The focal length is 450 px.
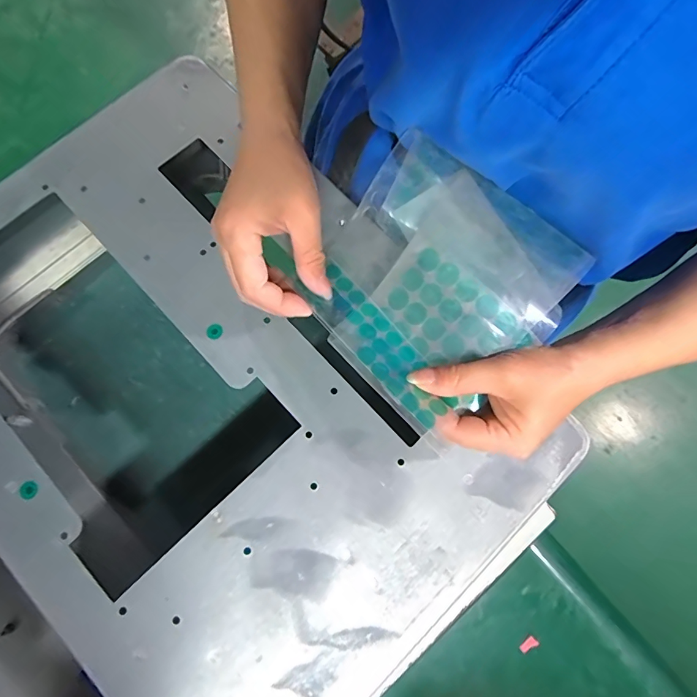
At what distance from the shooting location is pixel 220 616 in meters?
0.290

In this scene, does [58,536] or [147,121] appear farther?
[147,121]

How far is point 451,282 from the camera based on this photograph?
28.2cm

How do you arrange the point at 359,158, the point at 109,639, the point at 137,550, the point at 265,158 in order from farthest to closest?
the point at 137,550
the point at 359,158
the point at 109,639
the point at 265,158

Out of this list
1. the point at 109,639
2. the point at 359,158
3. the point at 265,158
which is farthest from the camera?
the point at 359,158

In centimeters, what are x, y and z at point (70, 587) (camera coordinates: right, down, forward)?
(-18.1, 15.5, 29.1)

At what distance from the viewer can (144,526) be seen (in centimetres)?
41.4

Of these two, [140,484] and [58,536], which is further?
[140,484]

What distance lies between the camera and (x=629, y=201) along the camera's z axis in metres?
0.210

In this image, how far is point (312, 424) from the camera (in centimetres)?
31.7

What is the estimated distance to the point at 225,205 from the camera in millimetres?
259

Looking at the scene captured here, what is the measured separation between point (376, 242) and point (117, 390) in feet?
0.984

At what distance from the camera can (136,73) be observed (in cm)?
156.2

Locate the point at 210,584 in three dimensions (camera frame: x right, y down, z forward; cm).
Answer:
(-9.1, 15.5, 29.4)

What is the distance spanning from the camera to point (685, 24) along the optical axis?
0.155 metres

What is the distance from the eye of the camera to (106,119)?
36.2 centimetres

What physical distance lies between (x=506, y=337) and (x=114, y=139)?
1.113 feet

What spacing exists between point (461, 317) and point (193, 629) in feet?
0.863

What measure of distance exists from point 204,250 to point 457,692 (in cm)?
43.9

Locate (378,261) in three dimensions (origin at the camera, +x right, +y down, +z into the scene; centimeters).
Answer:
(2.3, -6.8, 34.9)

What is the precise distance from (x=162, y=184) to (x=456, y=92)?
0.816 feet

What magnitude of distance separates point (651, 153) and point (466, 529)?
240 mm

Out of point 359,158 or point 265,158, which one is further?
point 359,158
